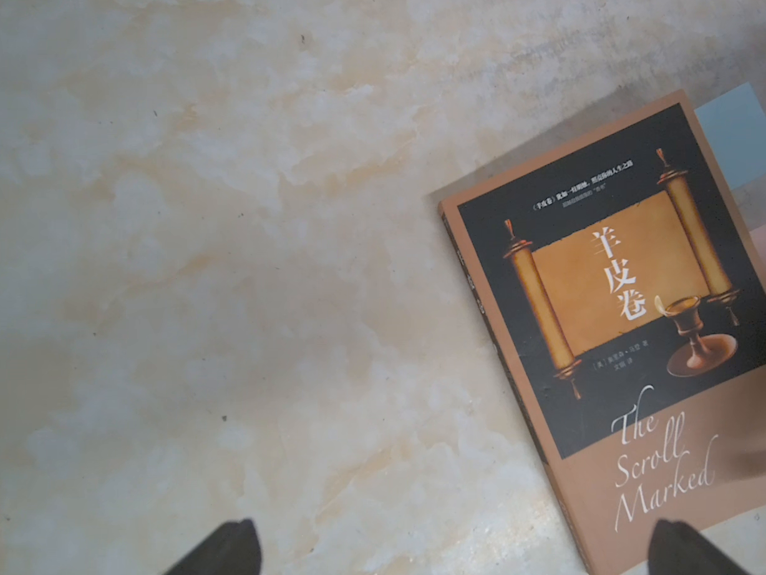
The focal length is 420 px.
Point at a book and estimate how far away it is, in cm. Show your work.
Position in the image: (657, 366)
Opposite edges: (553, 150), (722, 520)
Apparent size = √((722 − 553)² + (520 − 150)²) = 407 px
Actual size ≈ 19.4 cm
Distance from the camera = focal length × actual size ÷ apparent size = 420 × 19.4 ÷ 407 = 20.0 cm
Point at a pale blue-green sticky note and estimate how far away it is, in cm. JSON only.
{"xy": [740, 135], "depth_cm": 26.3}
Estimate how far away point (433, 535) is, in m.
0.213
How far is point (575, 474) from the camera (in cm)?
20.7
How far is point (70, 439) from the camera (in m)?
0.194
